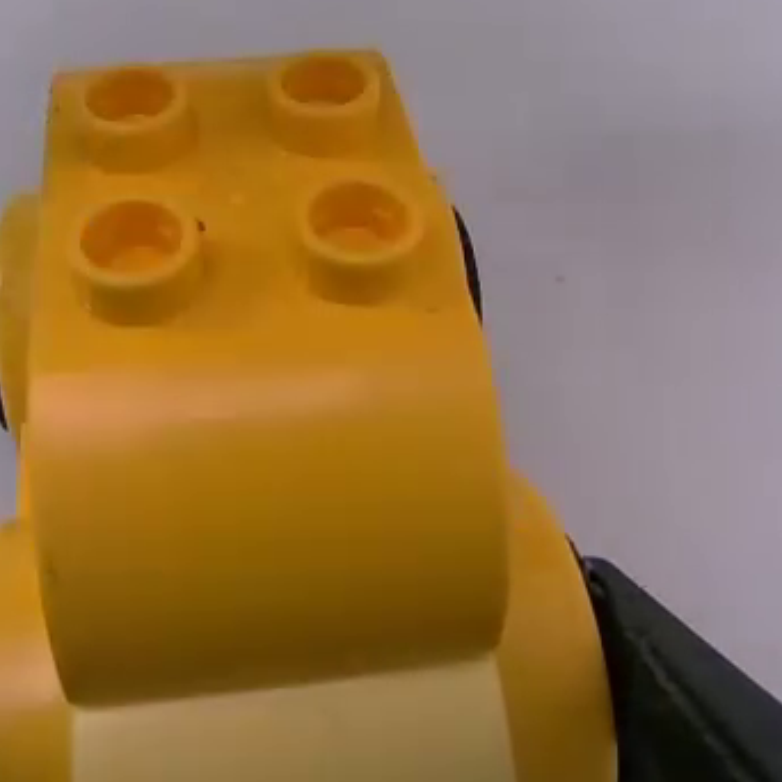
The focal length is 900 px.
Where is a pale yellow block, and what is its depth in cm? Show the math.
Pixel: (392, 746)
Edge pixels: (74, 741), (506, 741)
Span in the image = 506 - 74 = 432 px
Physical span: about 3.3 cm
Depth = focal length * physical span / span in the image = 900 * 3.3 / 432 = 6.9 cm
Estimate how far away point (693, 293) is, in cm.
14.1
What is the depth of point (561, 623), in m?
0.074
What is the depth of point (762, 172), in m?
0.159
